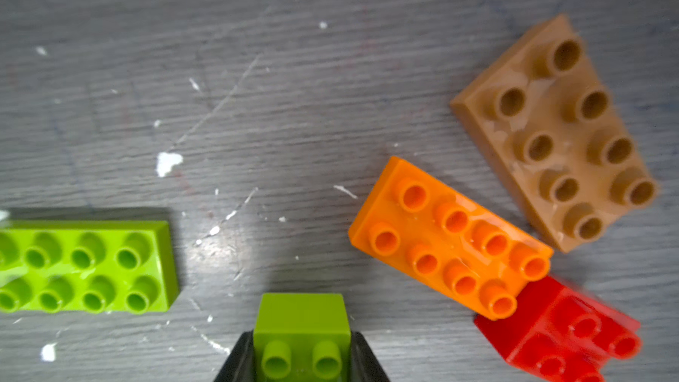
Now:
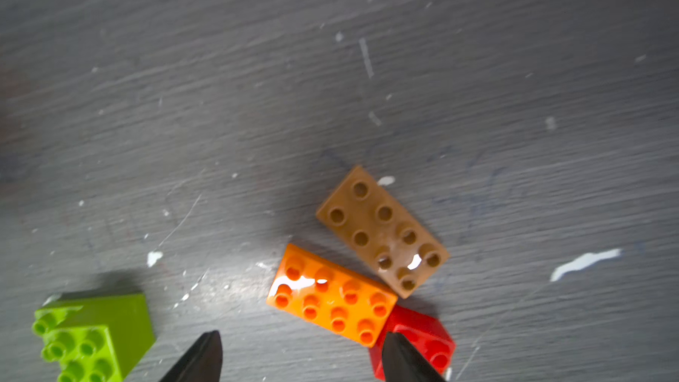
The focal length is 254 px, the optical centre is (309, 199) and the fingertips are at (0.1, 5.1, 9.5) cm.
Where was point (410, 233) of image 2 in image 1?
[618, 146]
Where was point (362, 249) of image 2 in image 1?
[532, 168]
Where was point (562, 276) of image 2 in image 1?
out of view
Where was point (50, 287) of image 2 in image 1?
out of view
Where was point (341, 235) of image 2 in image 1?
[488, 147]
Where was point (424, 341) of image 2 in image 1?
[596, 316]
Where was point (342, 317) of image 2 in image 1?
[473, 273]
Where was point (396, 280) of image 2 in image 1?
[563, 224]
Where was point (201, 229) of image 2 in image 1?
[252, 119]
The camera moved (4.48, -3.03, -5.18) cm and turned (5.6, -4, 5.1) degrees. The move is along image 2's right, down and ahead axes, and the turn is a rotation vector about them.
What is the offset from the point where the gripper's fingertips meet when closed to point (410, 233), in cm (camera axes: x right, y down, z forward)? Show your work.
In image 1: (618, 146)
Lens distortion: small
With the camera's turn undone = (618, 146) rotated by (-5.6, 4, -5.1) degrees = (653, 138)
Shift in x = 653 - 410 = 243 px
Pixels from centre = 653 - 309 = 344 px
Depth = (focal length * move right - pixels from centre * move ahead) / shift = (254 * 4.48 - 344 * (-5.18)) / 243 = (1137.92 - (-1781.92)) / 243 = 2919.84 / 243 = 12.0 cm
Right of the camera = (x - centre x) * depth / focal length = (410 - 309) * 12.0 / 254 = 4.8 cm
Down from the camera = (y - centre y) * depth / focal length = (233 - 199) * 12.0 / 254 = 1.6 cm
From the fingertips = (right, down, depth) - fingertips = (4.8, 1.6, 12.0) - (0.1, 5.1, 9.5) = (4.7, -3.5, 2.5) cm
Between the fingers? no
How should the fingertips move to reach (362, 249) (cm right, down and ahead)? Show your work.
In image 1: (532, 168)
Lens distortion: small
With the camera's turn undone = (532, 168) rotated by (-5.6, 4, -5.1) degrees = (560, 170)
Shift in x = 560 - 362 = 198 px
Pixels from centre = 560 - 309 = 251 px
Depth = (focal length * move right - pixels from centre * move ahead) / shift = (254 * 4.48 - 251 * (-5.18)) / 198 = (1137.92 - (-1300.18)) / 198 = 2438.1 / 198 = 12.3 cm
Right of the camera = (x - centre x) * depth / focal length = (362 - 309) * 12.3 / 254 = 2.6 cm
Down from the camera = (y - centre y) * depth / focal length = (249 - 199) * 12.3 / 254 = 2.4 cm
From the fingertips = (right, down, depth) - fingertips = (2.6, 2.4, 12.3) - (0.1, 5.1, 9.5) = (2.5, -2.7, 2.8) cm
Between the fingers? no
